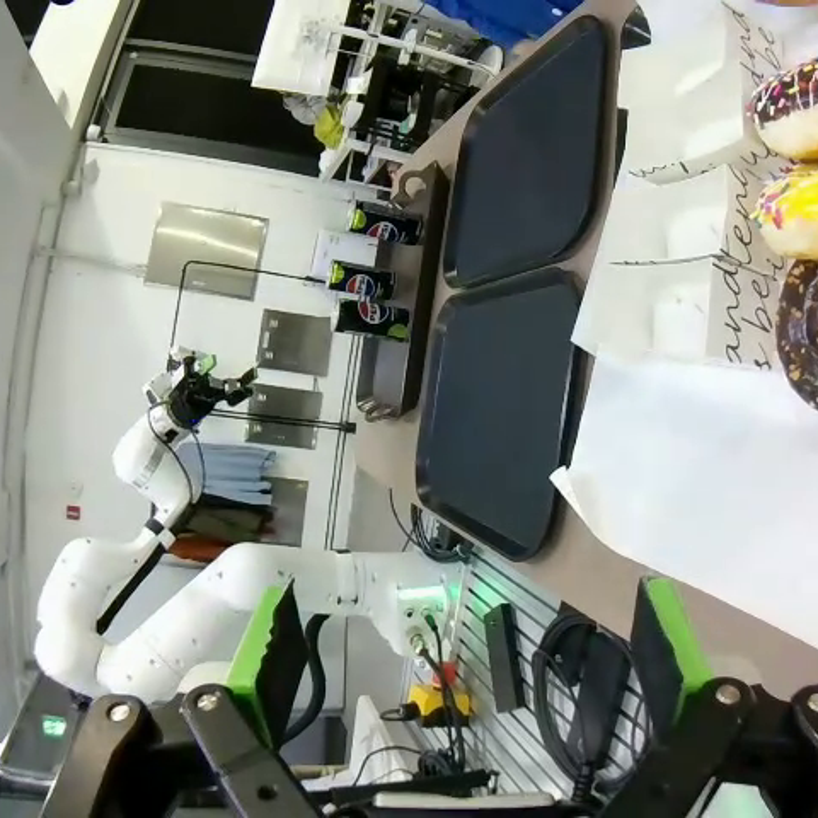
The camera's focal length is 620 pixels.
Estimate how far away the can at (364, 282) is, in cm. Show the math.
Real size: about 11.4 cm
Endpoints: (329, 275), (394, 289)
Apparent size = sqrt((394 - 329)^2 + (289 - 275)^2) = 66 px
Depth = focal length * real size / apparent size = 620 * 11.4 / 66 = 107.1 cm
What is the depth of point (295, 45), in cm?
190.1
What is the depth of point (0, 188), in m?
2.179
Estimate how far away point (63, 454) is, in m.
3.267
